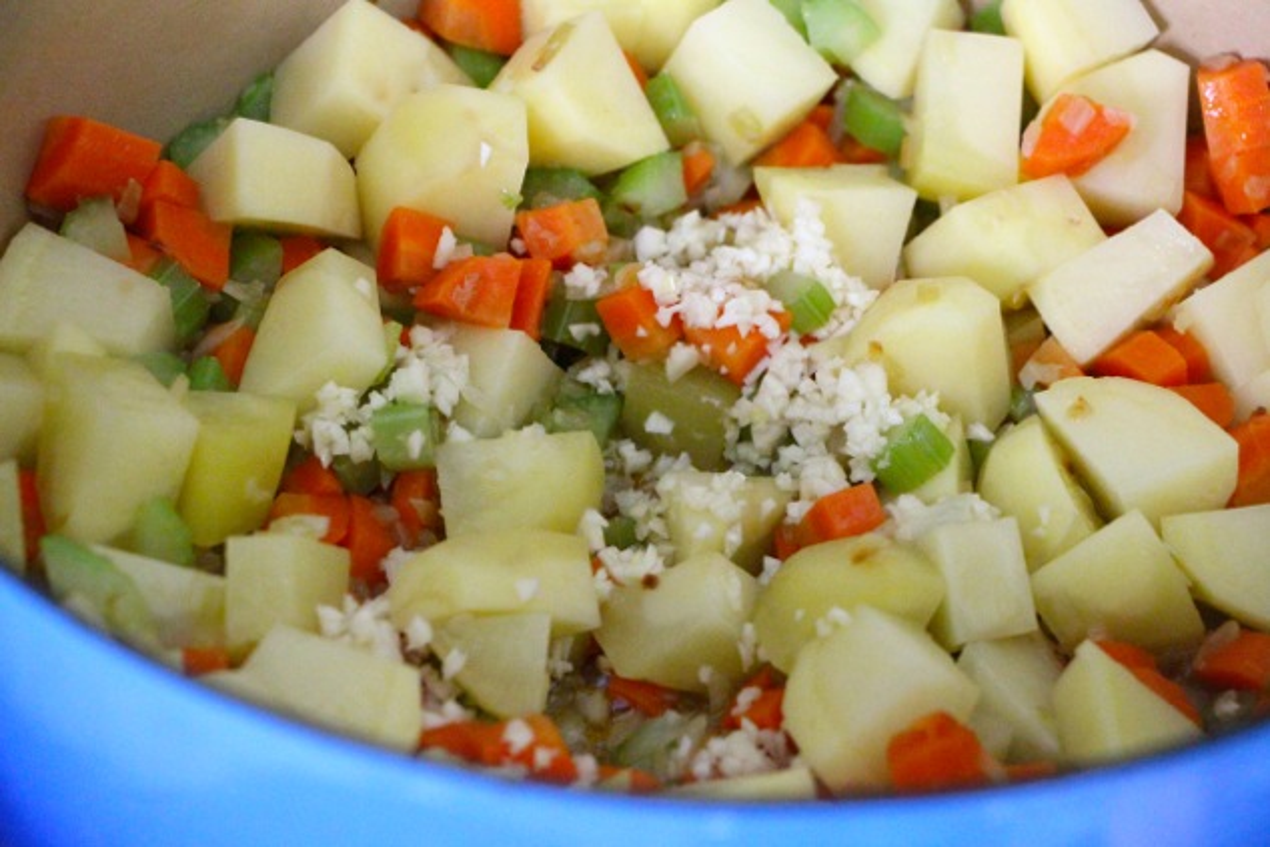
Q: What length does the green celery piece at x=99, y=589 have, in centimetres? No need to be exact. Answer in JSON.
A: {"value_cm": 2}
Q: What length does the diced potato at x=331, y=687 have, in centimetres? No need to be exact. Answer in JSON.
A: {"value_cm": 3}
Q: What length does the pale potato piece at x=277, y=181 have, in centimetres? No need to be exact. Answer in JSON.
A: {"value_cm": 3}
